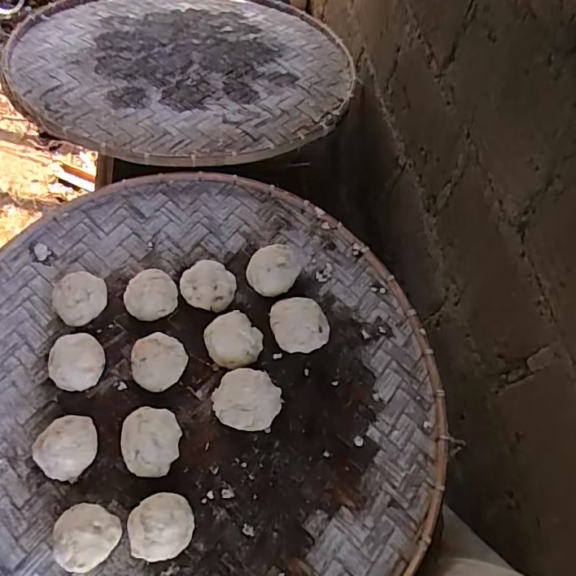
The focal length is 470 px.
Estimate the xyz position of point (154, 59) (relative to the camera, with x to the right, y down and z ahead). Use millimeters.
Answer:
(-277, -469, 951)

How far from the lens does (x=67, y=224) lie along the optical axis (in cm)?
74.0

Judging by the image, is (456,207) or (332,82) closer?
(456,207)

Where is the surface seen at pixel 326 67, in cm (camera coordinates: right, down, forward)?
(8.0, -47.8, 104.5)

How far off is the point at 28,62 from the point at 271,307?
0.725 metres

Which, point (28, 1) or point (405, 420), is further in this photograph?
point (28, 1)

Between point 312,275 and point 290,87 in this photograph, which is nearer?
point 312,275

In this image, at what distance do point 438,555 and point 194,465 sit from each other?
13.58 inches

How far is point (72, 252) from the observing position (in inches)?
28.57

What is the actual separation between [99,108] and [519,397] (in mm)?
837

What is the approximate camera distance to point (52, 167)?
1.591 meters

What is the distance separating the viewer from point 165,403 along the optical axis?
2.107ft

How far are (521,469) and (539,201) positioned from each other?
0.377 meters

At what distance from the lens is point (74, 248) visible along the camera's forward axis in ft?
2.391

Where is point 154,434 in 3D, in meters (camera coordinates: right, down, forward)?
(-0.169, 0.185, 0.579)

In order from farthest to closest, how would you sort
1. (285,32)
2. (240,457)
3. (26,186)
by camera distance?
(26,186) → (285,32) → (240,457)

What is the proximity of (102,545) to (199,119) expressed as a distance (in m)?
0.710

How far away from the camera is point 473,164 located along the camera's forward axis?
0.760m

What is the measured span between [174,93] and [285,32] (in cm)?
35.9

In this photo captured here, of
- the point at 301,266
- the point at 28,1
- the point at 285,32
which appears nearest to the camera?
the point at 301,266

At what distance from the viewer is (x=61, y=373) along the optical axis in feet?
1.990

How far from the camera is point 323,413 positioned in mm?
684

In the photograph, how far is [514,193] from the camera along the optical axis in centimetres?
67.4
